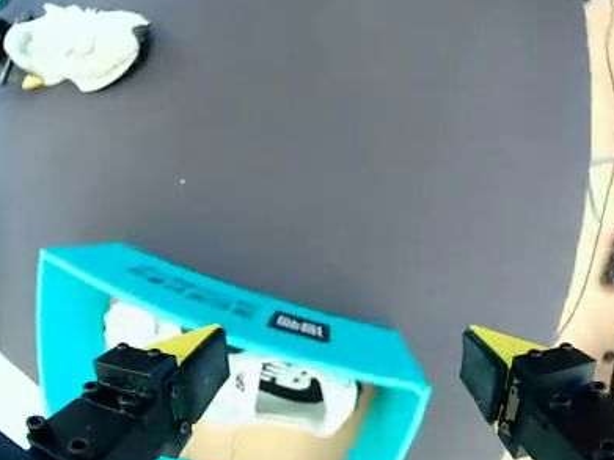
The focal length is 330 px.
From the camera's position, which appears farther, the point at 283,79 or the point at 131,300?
the point at 283,79

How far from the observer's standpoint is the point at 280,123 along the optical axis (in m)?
0.369

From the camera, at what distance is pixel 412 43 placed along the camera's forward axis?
1.164 ft

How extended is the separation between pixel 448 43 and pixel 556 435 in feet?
1.439

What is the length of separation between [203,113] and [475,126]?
333 mm

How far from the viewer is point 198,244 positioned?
378 mm

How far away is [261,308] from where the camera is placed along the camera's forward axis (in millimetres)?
321

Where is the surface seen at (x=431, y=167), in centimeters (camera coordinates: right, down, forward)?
(14.1, -7.1, 35.7)

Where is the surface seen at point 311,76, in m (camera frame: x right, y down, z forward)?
(0.002, -0.182, 0.365)

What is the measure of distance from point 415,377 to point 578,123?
0.413 meters

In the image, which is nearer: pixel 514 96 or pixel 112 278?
pixel 112 278

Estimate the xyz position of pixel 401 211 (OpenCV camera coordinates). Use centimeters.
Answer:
(10.5, -2.1, 36.0)

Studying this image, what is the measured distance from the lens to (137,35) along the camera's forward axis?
0.324 meters

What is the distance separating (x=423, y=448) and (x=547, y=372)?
0.414m

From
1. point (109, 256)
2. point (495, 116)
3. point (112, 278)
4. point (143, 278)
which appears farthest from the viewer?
point (495, 116)

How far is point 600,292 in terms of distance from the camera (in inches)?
40.51

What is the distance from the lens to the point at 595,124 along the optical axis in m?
1.005

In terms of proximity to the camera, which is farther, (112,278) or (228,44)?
(228,44)

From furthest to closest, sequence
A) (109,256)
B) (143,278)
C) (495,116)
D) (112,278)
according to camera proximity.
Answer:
(495,116) → (109,256) → (143,278) → (112,278)

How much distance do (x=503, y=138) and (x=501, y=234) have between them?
120 millimetres

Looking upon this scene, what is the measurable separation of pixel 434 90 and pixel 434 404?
395 mm

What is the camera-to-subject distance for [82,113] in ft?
1.287

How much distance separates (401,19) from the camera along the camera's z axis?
1.165 ft
